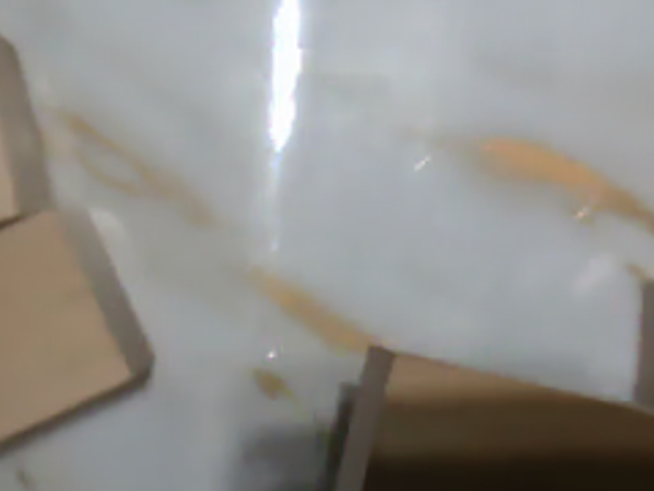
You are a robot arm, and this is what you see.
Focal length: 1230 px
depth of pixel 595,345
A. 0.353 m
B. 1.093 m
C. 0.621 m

A.

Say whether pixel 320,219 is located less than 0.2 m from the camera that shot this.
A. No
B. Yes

A.

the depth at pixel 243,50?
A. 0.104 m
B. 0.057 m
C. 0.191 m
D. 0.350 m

D.

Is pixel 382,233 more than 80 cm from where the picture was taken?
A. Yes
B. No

B.

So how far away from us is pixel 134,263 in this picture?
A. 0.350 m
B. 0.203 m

A.

